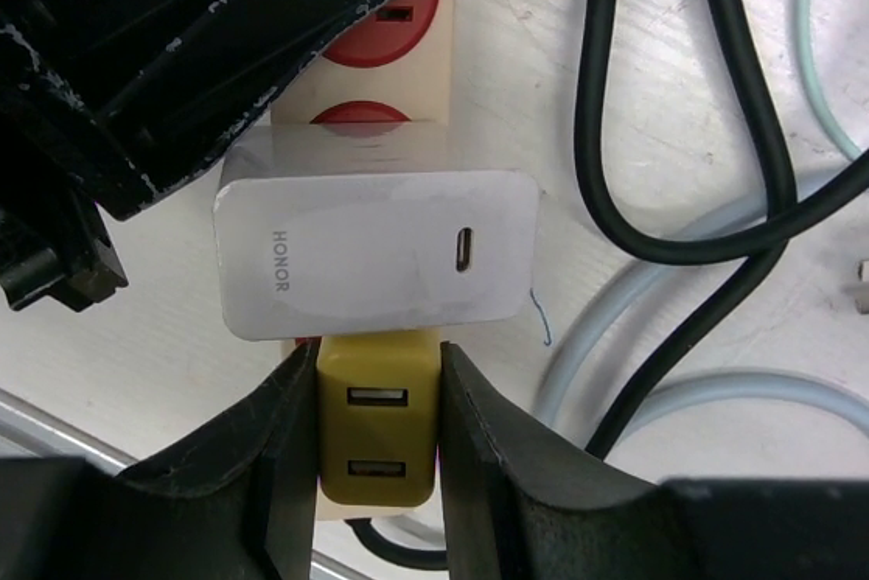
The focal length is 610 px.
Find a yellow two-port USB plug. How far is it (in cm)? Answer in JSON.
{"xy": [375, 440], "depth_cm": 12.5}
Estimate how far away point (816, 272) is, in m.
0.177
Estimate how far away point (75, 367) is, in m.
0.237
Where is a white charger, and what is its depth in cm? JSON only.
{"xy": [380, 252], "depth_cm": 10.9}
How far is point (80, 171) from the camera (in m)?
0.102
